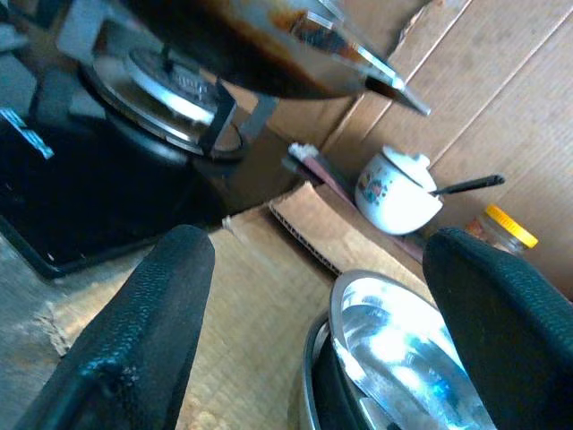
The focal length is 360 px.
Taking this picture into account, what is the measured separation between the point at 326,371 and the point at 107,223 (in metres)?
0.140

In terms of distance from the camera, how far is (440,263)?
93 mm

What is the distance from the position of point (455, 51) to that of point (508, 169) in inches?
7.65

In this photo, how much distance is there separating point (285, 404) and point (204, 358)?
4.5cm

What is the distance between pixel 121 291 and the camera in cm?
6.7

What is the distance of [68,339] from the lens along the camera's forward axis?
0.129m

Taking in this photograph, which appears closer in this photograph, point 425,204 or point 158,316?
point 158,316

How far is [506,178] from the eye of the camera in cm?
54.9

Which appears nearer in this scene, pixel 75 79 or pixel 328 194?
pixel 75 79

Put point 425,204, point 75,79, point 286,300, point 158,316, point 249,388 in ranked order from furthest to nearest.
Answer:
point 425,204 → point 75,79 → point 286,300 → point 249,388 → point 158,316

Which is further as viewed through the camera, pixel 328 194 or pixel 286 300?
pixel 328 194

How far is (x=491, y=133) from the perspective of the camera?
0.545m

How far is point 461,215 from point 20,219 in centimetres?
57.8

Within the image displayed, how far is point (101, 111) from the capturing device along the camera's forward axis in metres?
0.308

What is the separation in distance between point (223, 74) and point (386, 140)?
35.7 centimetres

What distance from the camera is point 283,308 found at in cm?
23.2

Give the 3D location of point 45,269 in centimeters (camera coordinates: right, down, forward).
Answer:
(-10.5, 2.5, 15.7)

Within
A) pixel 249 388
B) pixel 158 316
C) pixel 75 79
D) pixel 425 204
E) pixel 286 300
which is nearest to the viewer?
pixel 158 316

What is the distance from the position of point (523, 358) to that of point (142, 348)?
6.5 centimetres

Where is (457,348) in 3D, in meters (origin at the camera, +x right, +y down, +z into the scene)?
(0.040, 0.033, 0.086)

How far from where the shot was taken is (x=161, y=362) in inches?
2.46

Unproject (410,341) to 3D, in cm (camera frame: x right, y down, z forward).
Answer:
(7.7, 8.2, 22.8)

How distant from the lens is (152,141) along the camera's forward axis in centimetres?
32.0
